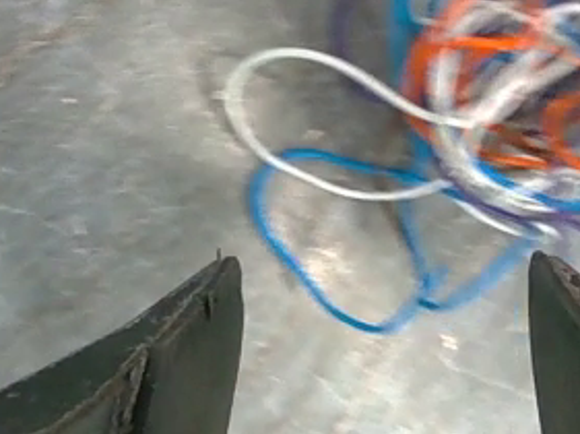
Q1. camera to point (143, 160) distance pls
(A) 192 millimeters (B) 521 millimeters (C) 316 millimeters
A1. A

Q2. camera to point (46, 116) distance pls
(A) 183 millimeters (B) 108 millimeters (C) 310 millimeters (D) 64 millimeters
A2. A

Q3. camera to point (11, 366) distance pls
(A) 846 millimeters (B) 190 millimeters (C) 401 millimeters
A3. B

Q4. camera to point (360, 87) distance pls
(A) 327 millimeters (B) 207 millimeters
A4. B

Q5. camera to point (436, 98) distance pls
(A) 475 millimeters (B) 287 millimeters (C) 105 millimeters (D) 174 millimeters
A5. D

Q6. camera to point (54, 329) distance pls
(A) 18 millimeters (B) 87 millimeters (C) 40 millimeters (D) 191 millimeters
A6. D

